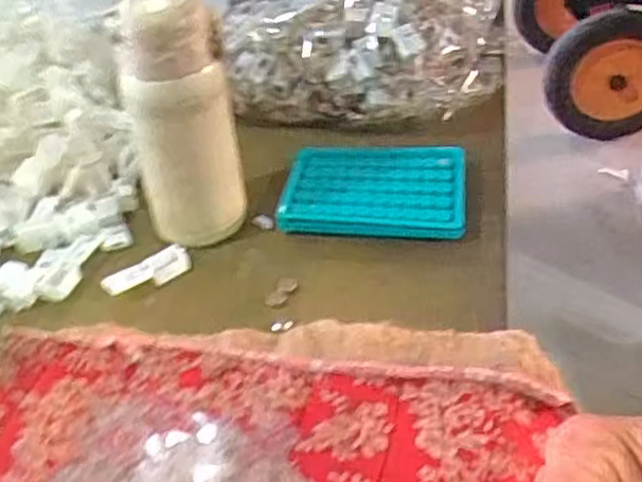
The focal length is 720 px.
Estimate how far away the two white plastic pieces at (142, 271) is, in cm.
48.4
